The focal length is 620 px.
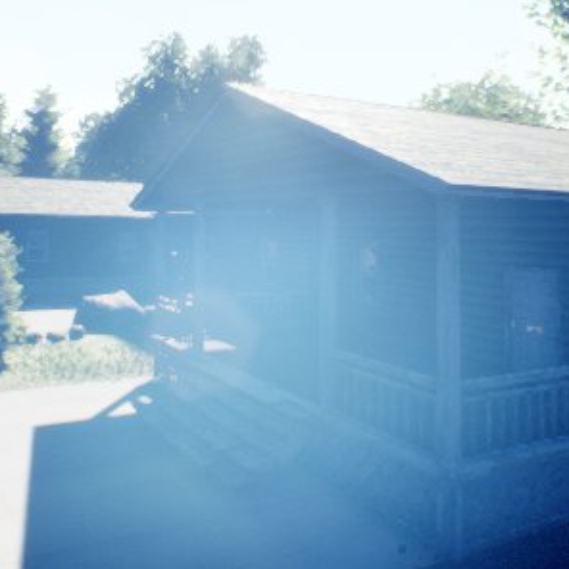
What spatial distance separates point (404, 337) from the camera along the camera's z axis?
48.2 feet

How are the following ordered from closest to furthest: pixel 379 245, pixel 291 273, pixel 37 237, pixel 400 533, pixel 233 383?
pixel 400 533, pixel 233 383, pixel 379 245, pixel 291 273, pixel 37 237

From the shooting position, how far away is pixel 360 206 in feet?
47.9

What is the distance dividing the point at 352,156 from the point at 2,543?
6954 millimetres

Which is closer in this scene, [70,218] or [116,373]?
[116,373]

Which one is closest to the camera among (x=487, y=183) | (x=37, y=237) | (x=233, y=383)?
(x=487, y=183)

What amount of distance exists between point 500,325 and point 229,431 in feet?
20.7

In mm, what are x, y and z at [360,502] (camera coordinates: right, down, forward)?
(1044, 3045, 9615)

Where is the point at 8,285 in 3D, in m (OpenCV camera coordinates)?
(-7.93, -0.05, 17.24)

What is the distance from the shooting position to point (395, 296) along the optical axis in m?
16.0

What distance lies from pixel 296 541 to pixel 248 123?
7.30 meters

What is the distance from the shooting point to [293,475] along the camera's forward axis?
1052cm

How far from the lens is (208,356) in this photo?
1398cm

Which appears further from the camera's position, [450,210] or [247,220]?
[247,220]

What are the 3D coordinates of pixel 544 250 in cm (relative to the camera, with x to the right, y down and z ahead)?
(499, -76, 1237)

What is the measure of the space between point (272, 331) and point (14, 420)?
7.57 meters

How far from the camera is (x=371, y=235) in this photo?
16.6 meters

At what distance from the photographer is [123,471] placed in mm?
10329

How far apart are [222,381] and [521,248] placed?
661 cm

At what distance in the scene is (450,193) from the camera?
702 centimetres

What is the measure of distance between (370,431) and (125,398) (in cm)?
704

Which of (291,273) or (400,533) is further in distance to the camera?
(291,273)

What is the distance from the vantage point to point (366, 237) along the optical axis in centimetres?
1680
